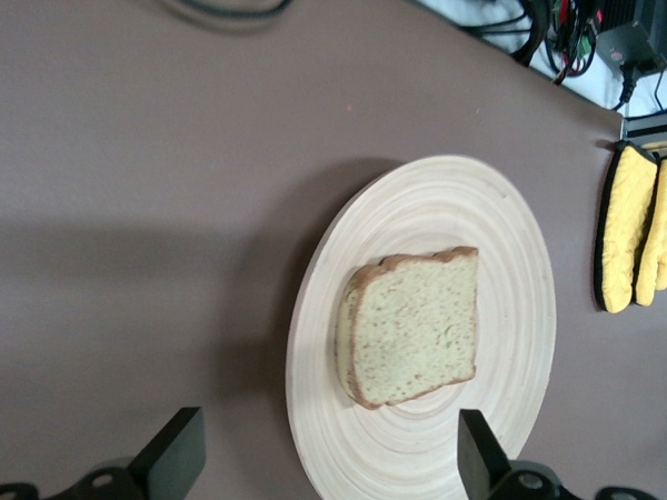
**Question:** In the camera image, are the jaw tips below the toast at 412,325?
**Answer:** yes

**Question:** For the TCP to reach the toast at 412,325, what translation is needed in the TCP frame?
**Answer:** right: 2.0 inches / up: 0.3 inches / forward: 6.3 inches

